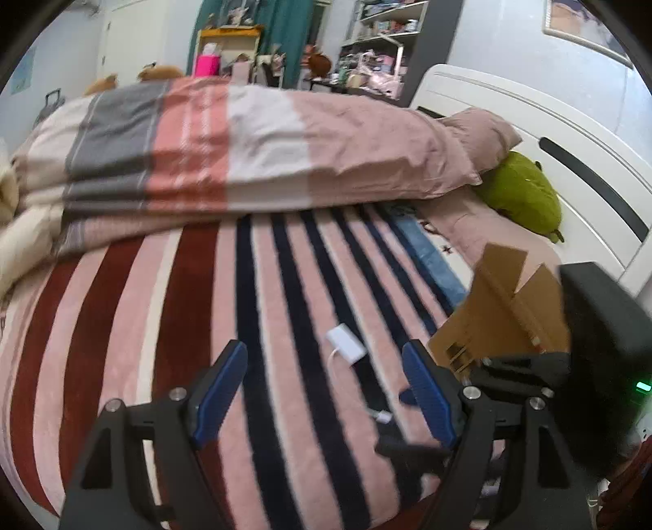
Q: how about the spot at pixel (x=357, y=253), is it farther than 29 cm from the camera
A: Yes
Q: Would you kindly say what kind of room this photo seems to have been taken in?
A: It seems to have been taken in a bedroom.
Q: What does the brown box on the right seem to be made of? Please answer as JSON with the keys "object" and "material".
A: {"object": "brown box", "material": "cardboard"}
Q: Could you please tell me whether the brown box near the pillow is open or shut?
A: The brown box is open, with its flaps sticking up.
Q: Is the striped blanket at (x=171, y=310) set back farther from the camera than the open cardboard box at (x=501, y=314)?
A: Yes
